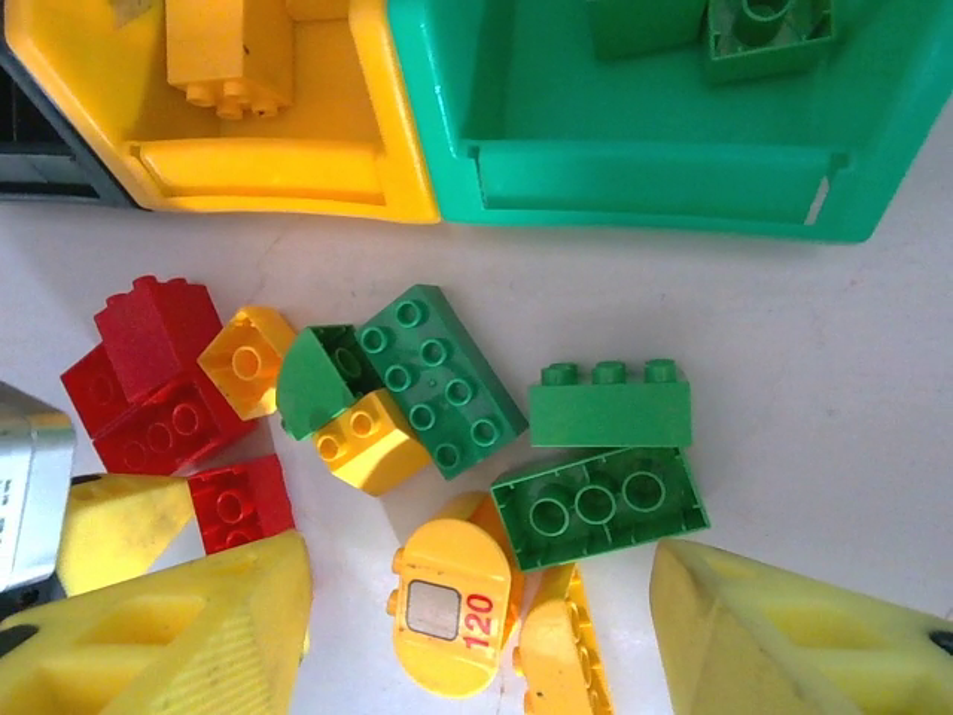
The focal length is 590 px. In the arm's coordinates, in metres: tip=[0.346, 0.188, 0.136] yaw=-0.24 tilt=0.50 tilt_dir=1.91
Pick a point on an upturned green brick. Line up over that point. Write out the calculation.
Upturned green brick: pixel (603, 508)
Spot straight below the gripper: (564, 452)
Gap right in the image ≈ 0.011 m
Gap up in the image ≈ -0.020 m
Image right, in the arm's axes = (cos(yaw), sin(yaw)) = (cos(-0.24), sin(-0.24)) = (0.971, -0.238)
Image up, in the arm's axes = (-sin(yaw), cos(yaw)) = (0.238, 0.971)
Move = gap right × image right + gap up × image up = 0.011 × (0.971, -0.238) + (-0.020) × (0.238, 0.971) = (0.006, -0.022) m
New position = tip + move = (0.346, 0.188) + (0.006, -0.022) = (0.352, 0.166) m
Length of the move = √(0.006² + (-0.022)²) = 0.023 m
Lined up already (within 0.02 m)? 0.023 ≥ 0.02, so no
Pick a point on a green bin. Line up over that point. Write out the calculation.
Green bin: pixel (641, 179)
Spot straight below the gripper: (564, 452)
Gap right in the image ≈ 0.021 m
Gap up in the image ≈ 0.078 m
Image right, in the arm's axes = (cos(yaw), sin(yaw)) = (cos(-0.24), sin(-0.24)) = (0.971, -0.238)
Image up, in the arm's axes = (-sin(yaw), cos(yaw)) = (0.238, 0.971)
Move = gap right × image right + gap up × image up = 0.021 × (0.971, -0.238) + 0.078 × (0.238, 0.971) = (0.039, 0.071) m
New position = tip + move = (0.346, 0.188) + (0.039, 0.071) = (0.385, 0.259) m
Length of the move = √(0.039² + 0.071²) = 0.081 m
Lined up already (within 0.02 m)? 0.081 ≥ 0.02, so no
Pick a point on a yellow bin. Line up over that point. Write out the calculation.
Yellow bin: pixel (255, 167)
Spot straight below the gripper: (564, 452)
Gap right in the image ≈ -0.101 m
Gap up in the image ≈ 0.090 m
Image right, in the arm's axes = (cos(yaw), sin(yaw)) = (cos(-0.24), sin(-0.24)) = (0.971, -0.238)
Image up, in the arm's axes = (-sin(yaw), cos(yaw)) = (0.238, 0.971)
Move = gap right × image right + gap up × image up = -0.101 × (0.971, -0.238) + 0.090 × (0.238, 0.971) = (-0.077, 0.111) m
New position = tip + move = (0.346, 0.188) + (-0.077, 0.111) = (0.269, 0.299) m
Length of the move = √((-0.077)² + 0.111²) = 0.135 m
Lined up already (within 0.02 m)? 0.135 ≥ 0.02, so no
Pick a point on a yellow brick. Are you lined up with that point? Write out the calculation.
Yellow brick: pixel (225, 51)
Spot straight below the gripper: (564, 452)
Gap right in the image ≈ -0.117 m
Gap up in the image ≈ 0.132 m
Image right, in the arm's axes = (cos(yaw), sin(yaw)) = (cos(-0.24), sin(-0.24)) = (0.971, -0.238)
Image up, in the arm's axes = (-sin(yaw), cos(yaw)) = (0.238, 0.971)
Move = gap right × image right + gap up × image up = -0.117 × (0.971, -0.238) + 0.132 × (0.238, 0.971) = (-0.082, 0.156) m
New position = tip + move = (0.346, 0.188) + (-0.082, 0.156) = (0.264, 0.344) m
Length of the move = √((-0.082)² + 0.156²) = 0.176 m
Lined up (within 0.02 m)? 0.176 ≥ 0.02, so no
